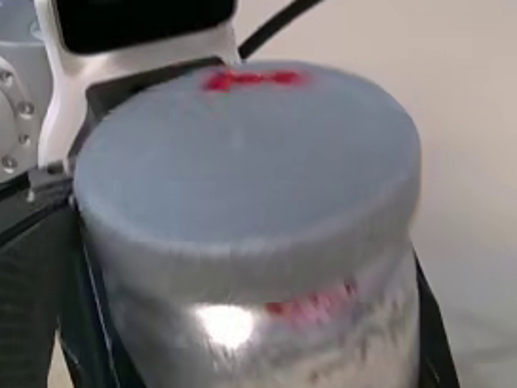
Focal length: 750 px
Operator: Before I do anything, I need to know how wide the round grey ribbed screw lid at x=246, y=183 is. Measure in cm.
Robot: About 4.7 centimeters.
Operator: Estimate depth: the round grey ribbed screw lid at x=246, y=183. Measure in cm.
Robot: About 9.8 centimeters.
